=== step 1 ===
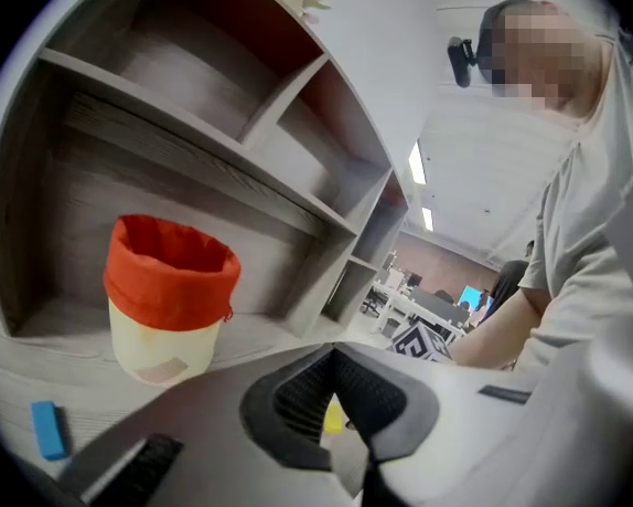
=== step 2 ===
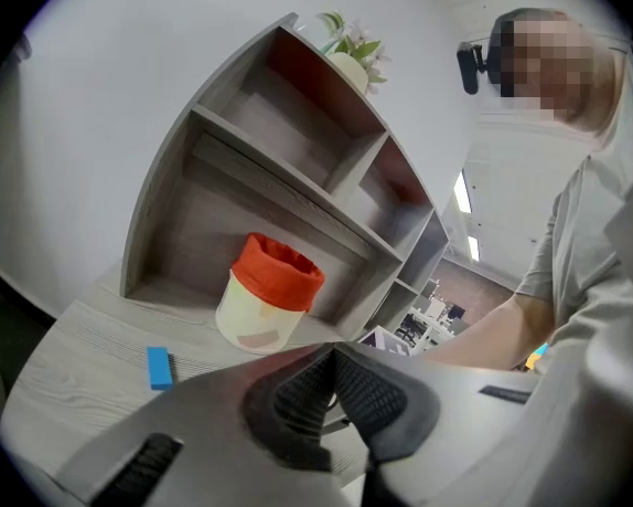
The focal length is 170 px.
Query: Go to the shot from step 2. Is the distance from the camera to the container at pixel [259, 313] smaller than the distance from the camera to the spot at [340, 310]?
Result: yes
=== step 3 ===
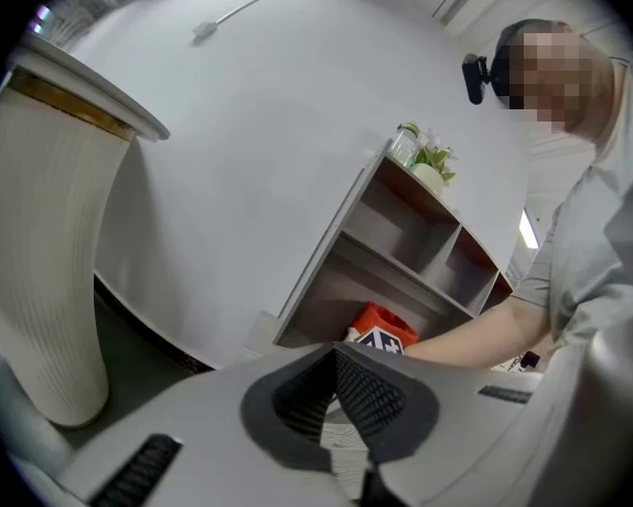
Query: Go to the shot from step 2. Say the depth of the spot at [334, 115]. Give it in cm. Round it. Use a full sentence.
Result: The camera's distance to the spot at [334, 115] comes out to 35 centimetres.
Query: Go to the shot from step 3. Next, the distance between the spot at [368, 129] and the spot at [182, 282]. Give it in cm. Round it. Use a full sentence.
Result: The Euclidean distance from the spot at [368, 129] to the spot at [182, 282] measures 81 centimetres.
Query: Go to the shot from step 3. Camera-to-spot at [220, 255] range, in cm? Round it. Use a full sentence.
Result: From where the picture was taken, the spot at [220, 255] is about 48 centimetres away.
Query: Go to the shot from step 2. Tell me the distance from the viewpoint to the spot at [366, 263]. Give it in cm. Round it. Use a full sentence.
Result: The z-distance from the camera to the spot at [366, 263] is 60 centimetres.
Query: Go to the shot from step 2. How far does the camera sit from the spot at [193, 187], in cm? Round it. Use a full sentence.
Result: The spot at [193, 187] has a depth from the camera of 30 centimetres.
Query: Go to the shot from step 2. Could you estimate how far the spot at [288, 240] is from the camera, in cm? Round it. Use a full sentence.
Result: The spot at [288, 240] has a depth from the camera of 44 centimetres.
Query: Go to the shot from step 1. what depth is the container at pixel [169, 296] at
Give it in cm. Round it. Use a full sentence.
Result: The range from the camera to the container at pixel [169, 296] is 13 centimetres.
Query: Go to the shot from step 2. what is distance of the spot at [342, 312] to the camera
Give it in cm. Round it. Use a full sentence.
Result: The distance from the camera to the spot at [342, 312] is 60 centimetres.
